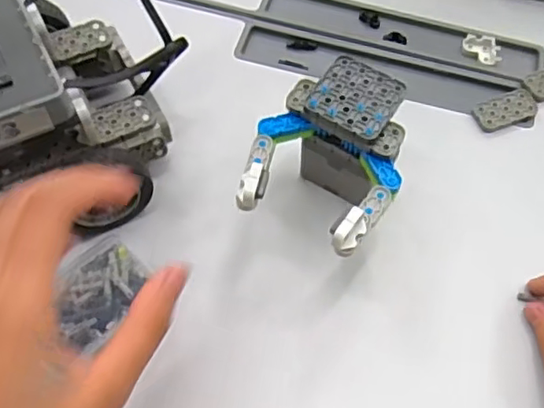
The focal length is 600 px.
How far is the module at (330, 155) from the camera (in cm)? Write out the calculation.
Opposite edges: (405, 86), (332, 246)
True size ≈ 11.2 cm
Apparent size = √((405 - 332)² + (246 - 86)²) = 176 px
Distance = focal length · true size / apparent size = 600 · 11.2 / 176 = 38.2 cm
